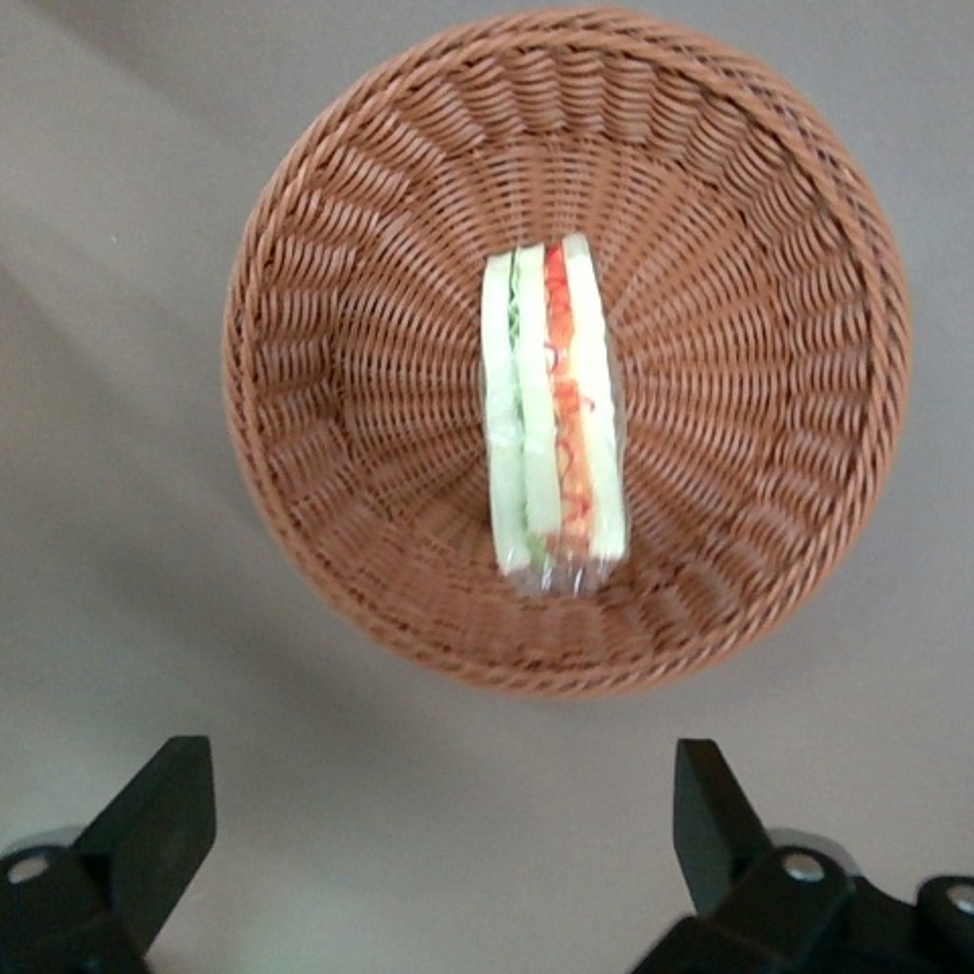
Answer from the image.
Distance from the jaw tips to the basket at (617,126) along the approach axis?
210mm

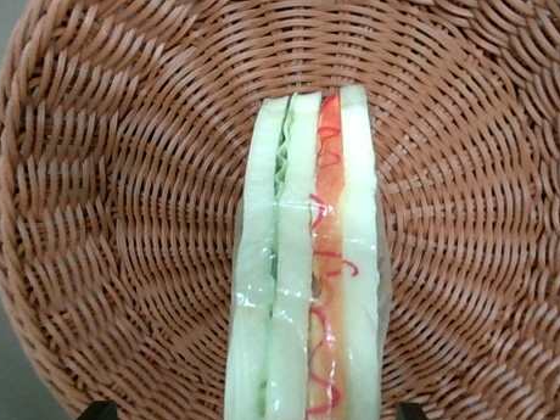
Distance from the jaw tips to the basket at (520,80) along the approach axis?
68mm

